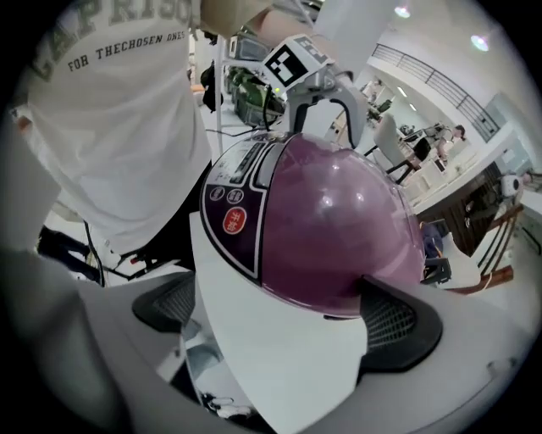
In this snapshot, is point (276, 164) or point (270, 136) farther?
point (270, 136)

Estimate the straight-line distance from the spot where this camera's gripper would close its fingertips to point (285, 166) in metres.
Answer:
0.105

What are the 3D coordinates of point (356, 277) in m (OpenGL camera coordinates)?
(0.065, -0.051, -0.083)

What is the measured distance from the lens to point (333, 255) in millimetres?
87

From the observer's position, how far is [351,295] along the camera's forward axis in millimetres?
82

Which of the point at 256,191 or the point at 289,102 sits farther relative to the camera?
the point at 289,102

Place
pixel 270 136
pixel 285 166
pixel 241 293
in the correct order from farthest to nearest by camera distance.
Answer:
pixel 241 293 > pixel 270 136 > pixel 285 166

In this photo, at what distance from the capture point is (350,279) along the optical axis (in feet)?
0.271

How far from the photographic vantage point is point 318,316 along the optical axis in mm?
258

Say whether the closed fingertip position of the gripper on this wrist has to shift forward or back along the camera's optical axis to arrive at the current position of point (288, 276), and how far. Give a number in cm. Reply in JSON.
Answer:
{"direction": "back", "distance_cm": 2.1}

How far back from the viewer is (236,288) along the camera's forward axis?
0.256m

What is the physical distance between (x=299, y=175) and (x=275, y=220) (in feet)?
0.169

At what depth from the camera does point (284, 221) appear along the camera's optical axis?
0.326ft

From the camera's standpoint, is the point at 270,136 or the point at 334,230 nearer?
the point at 334,230

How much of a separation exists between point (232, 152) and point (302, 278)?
16.4cm

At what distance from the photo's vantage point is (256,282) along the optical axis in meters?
0.087

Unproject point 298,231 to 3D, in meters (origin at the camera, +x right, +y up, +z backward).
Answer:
(0.019, -0.014, -0.095)

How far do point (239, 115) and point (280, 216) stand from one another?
3.588 ft

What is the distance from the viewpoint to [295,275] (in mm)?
86

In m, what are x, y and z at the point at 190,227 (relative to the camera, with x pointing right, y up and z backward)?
(-0.218, -0.038, -0.299)

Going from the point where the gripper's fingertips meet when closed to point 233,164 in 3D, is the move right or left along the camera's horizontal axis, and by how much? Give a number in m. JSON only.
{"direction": "left", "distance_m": 0.040}

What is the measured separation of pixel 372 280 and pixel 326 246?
0.049 metres

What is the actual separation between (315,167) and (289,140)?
6.9 centimetres

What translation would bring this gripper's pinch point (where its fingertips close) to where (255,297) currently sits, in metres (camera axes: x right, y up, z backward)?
(-0.035, -0.139, -0.148)

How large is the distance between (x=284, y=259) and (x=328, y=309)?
56 millimetres

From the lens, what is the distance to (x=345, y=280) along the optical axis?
83mm

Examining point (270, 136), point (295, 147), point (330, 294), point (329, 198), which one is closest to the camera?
point (330, 294)
